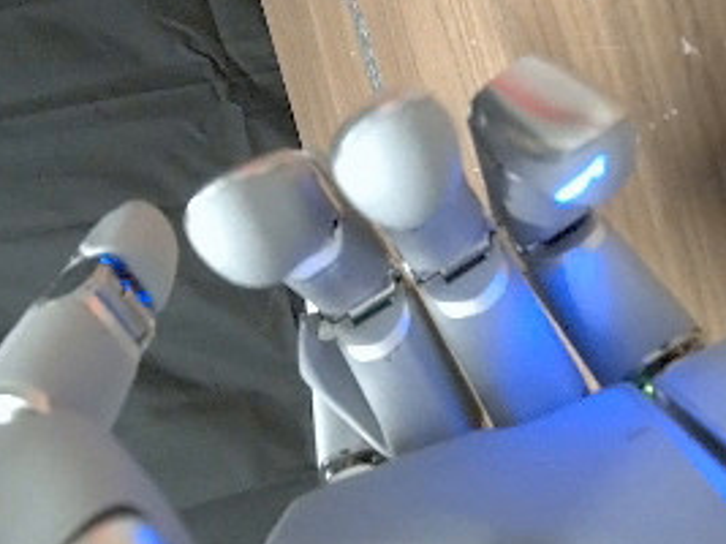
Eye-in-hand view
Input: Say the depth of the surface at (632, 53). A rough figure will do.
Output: approximately 17 centimetres
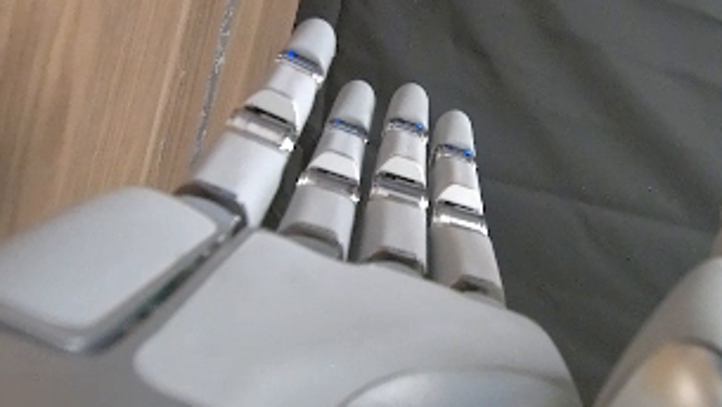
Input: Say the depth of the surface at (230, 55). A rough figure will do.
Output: approximately 43 centimetres
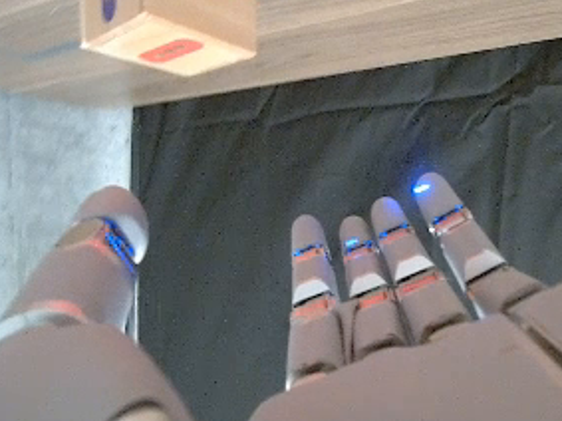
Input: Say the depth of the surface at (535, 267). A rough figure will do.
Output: approximately 56 centimetres
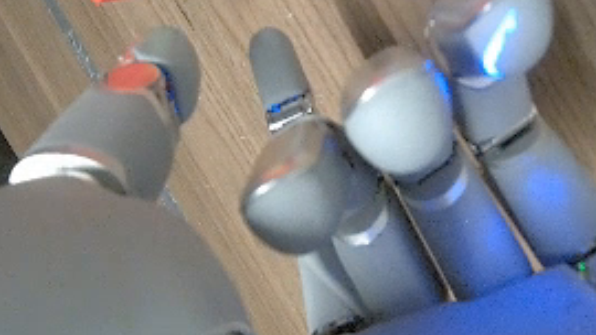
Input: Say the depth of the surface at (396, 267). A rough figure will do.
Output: approximately 10 centimetres
